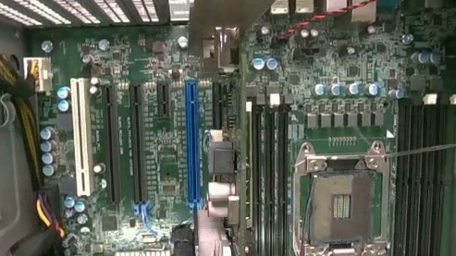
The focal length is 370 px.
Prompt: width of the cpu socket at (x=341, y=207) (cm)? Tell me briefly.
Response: 7.7 centimeters

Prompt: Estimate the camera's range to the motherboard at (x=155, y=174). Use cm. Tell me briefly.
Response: Estimated at 28.1 centimeters.

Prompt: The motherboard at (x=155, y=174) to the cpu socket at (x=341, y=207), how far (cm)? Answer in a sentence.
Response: I get 14.9 centimeters.

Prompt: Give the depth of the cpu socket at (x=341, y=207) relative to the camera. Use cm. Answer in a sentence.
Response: It's about 28.7 centimeters away.

